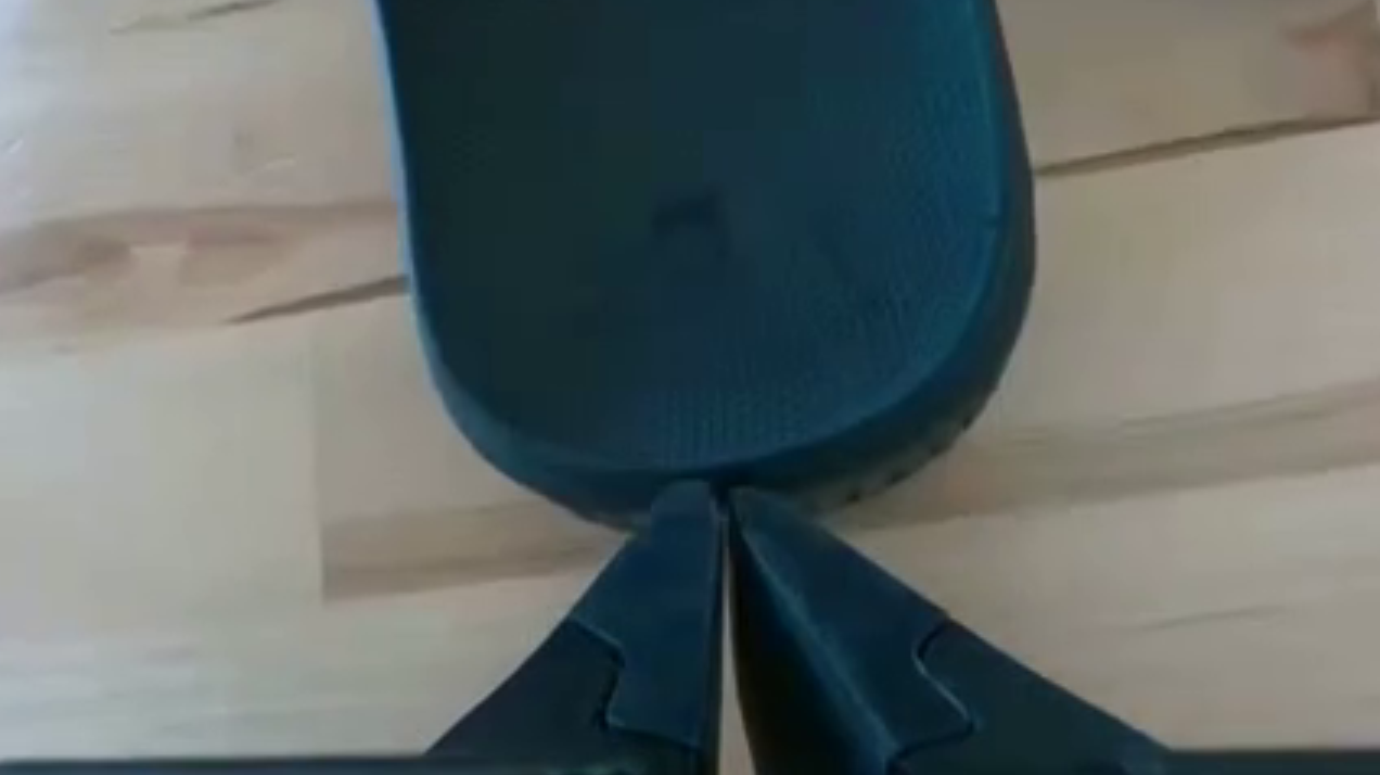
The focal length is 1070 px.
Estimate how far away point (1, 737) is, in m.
0.158
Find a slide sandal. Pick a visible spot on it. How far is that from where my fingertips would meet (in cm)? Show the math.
Where the fingertips would meet: at (748, 535), depth ~ 10.9 cm
Slide sandal: at (720, 200), depth ~ 13.3 cm
Forward = object depth - fingertip depth = 13.3 - 10.9 = 2.4 cm
Right of the fingertips ~ -0.1 cm
Down from the fingertips ~ -3.8 cm
Straight-line distance = sqrt(forward**2 + right**2 + down**2) = sqrt(2.4**2 + (-0.1)**2 + (-3.8)**2) = 4.5 cm
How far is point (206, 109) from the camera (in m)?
0.178
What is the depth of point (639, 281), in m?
0.133
